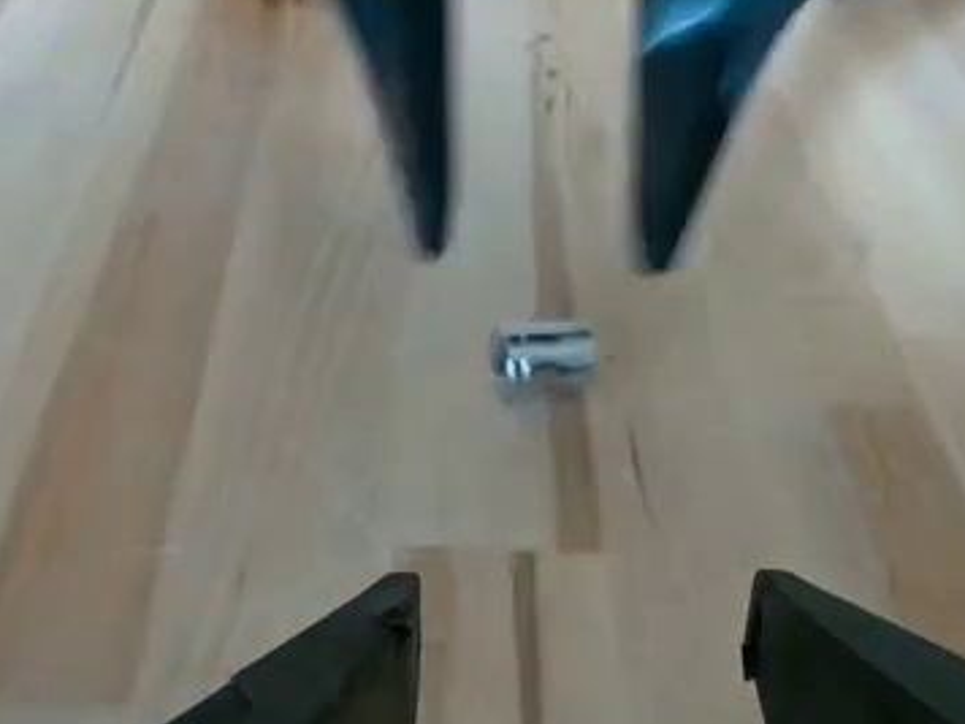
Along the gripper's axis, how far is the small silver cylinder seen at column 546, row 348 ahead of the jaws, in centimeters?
10.6
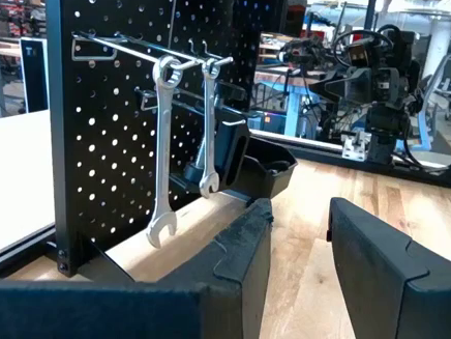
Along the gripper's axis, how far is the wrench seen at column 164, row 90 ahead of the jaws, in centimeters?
13.6
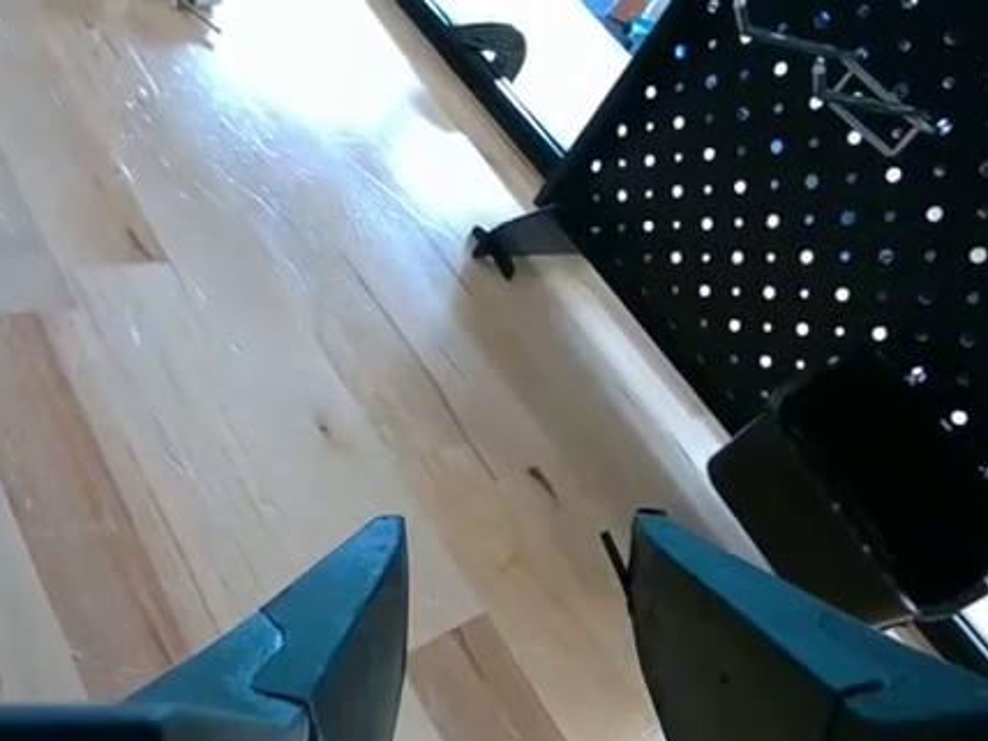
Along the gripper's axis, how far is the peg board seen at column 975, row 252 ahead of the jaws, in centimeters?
21.9
